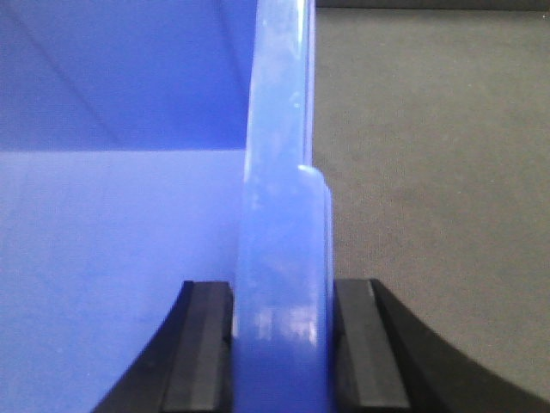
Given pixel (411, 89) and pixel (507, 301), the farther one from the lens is pixel (411, 89).
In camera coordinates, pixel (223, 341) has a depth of 8.9 cm.
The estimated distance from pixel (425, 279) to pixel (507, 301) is 9.4 cm.
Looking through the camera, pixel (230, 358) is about 9.1 cm away.
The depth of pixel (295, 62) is 12.3 cm.
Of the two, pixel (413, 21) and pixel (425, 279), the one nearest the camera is pixel (425, 279).
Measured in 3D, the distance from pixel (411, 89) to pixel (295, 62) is 69.6 cm.
